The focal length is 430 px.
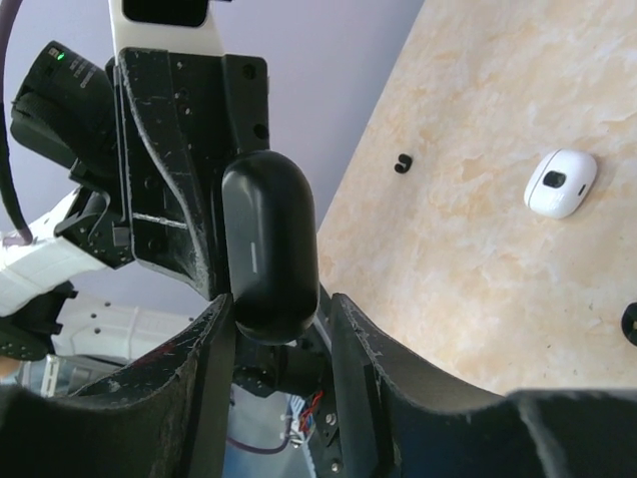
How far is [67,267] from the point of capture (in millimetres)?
370

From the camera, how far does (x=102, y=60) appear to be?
0.673 m

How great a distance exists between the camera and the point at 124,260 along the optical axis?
0.351 meters

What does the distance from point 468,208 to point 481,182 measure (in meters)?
0.029

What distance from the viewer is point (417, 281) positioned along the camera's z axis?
0.486 metres

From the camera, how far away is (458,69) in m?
0.558

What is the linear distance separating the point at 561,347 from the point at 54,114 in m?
0.369

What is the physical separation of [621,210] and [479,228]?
0.130m

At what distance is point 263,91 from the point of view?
21.5 centimetres

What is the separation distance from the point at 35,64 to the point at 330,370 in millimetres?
465

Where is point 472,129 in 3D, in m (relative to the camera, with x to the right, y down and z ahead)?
(0.170, -0.121, 0.490)

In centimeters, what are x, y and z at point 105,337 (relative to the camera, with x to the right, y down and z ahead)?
(-24.3, 11.2, 48.0)

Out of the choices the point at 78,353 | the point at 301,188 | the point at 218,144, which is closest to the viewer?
the point at 301,188

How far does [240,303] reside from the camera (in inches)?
5.67

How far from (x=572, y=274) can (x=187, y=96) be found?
291mm

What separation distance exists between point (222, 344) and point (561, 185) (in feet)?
1.021

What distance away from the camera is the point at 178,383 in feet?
0.244

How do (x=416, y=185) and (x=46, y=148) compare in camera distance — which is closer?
(x=46, y=148)

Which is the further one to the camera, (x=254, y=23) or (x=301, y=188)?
(x=254, y=23)

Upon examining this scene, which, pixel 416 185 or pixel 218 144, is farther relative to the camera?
pixel 416 185

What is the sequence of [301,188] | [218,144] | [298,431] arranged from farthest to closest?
[298,431]
[218,144]
[301,188]

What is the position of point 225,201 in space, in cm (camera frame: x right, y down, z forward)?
(-3.1, -1.2, 14.3)

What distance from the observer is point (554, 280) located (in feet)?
1.101
